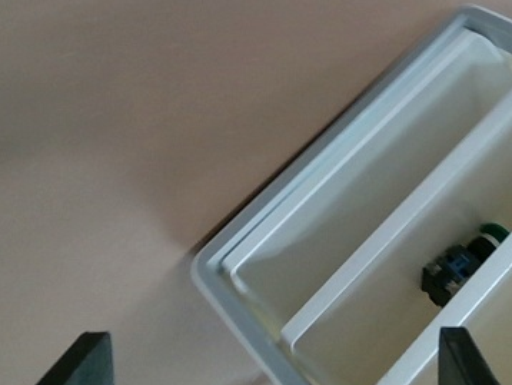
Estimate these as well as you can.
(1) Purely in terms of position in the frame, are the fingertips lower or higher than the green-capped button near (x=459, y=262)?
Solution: lower
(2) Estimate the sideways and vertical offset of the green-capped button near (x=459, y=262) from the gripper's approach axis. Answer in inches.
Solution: 4.9 right, 2.5 down
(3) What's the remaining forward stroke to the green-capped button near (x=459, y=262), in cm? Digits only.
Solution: 26.7
